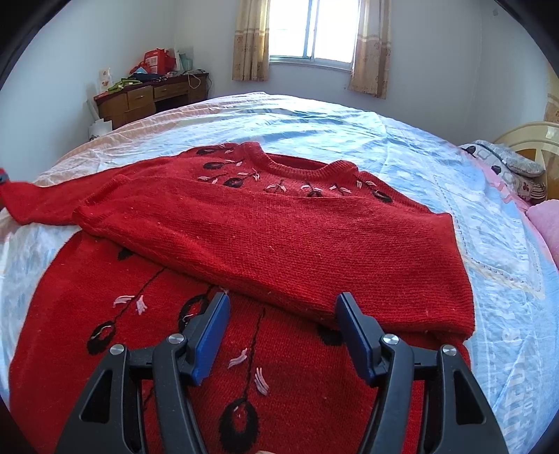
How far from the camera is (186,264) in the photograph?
0.428 ft

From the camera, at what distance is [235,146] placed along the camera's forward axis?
0.940 ft

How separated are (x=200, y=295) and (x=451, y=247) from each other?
0.20 metres

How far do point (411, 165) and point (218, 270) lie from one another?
40.6cm

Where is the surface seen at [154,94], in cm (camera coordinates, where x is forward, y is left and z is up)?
(130.9, 111.7, 128.0)

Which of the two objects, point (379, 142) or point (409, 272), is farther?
point (379, 142)

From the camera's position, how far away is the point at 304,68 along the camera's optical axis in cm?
156.8

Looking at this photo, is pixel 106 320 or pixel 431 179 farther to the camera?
pixel 431 179

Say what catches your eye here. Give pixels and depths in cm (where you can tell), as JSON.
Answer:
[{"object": "light blue sheet", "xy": [349, 129], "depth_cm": 50.2}, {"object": "red knit sweater", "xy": [280, 244], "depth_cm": 14.6}, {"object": "lifted sleeve", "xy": [42, 203]}]

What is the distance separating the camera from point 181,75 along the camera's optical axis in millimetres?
1469

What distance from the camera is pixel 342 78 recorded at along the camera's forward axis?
4.968ft

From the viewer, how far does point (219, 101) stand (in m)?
0.78

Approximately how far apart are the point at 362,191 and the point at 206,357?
232mm

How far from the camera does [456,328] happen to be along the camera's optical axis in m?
0.09

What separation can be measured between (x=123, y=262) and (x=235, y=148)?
0.22 m

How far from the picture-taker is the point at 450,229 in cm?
16.4

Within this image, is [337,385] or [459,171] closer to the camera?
[337,385]

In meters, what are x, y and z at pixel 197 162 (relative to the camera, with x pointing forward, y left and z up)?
(0.249, 0.109, 0.100)
